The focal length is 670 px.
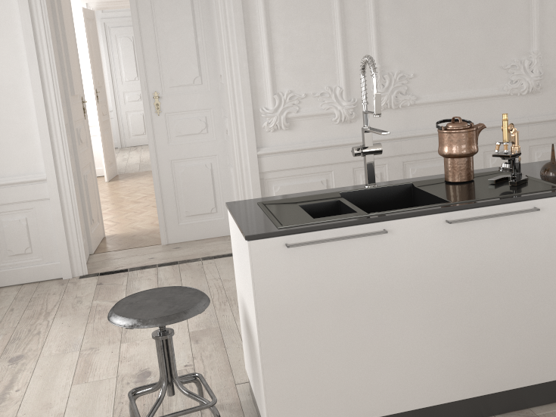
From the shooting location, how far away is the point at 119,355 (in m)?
3.66

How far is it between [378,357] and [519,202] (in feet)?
2.61

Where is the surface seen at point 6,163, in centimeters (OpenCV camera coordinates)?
(-197, -33, 494)

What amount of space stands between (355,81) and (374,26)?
1.49ft

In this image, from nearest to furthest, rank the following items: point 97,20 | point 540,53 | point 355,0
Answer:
point 355,0, point 540,53, point 97,20

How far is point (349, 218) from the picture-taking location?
244cm

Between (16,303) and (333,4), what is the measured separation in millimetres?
3184

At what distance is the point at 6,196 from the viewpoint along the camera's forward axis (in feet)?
16.3

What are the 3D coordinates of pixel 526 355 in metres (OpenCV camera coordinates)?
(1.00, 0.59, 2.65)

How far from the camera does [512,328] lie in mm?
2615

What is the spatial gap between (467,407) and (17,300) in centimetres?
332

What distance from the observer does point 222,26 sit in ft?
16.5

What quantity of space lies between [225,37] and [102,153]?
4.95 meters

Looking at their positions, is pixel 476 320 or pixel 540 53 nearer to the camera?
pixel 476 320

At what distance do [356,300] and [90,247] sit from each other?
3.79 metres

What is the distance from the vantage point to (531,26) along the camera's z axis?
5.48 m

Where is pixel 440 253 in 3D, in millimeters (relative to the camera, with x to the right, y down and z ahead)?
(611, 167, 2493)

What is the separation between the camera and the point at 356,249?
2.43m

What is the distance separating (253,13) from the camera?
199 inches

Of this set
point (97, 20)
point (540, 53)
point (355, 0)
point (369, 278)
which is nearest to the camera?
point (369, 278)

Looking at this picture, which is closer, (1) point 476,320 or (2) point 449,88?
(1) point 476,320

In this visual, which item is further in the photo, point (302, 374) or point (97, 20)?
point (97, 20)

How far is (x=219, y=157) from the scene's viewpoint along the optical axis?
5.79m
